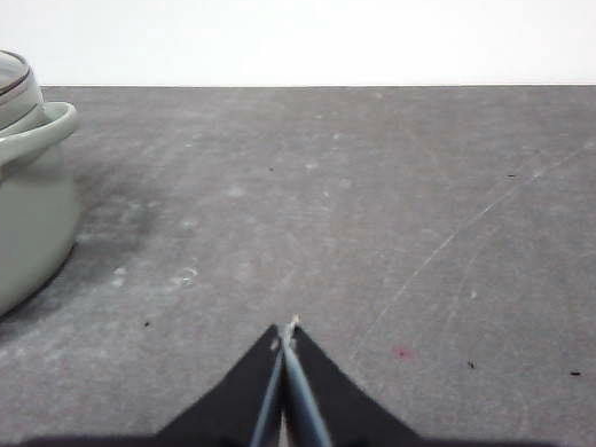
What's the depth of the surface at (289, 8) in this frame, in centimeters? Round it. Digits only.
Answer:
73
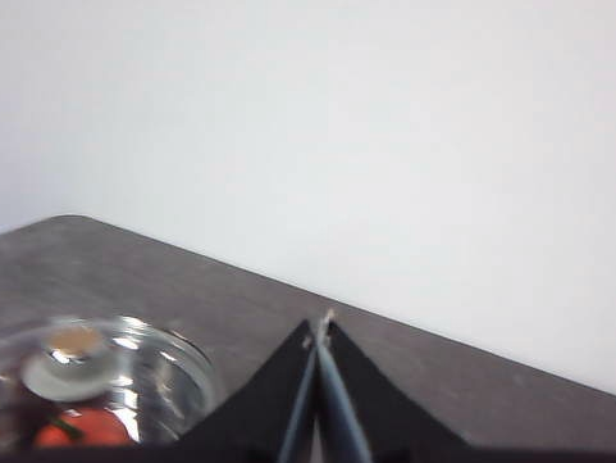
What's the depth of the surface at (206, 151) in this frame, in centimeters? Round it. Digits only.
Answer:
97
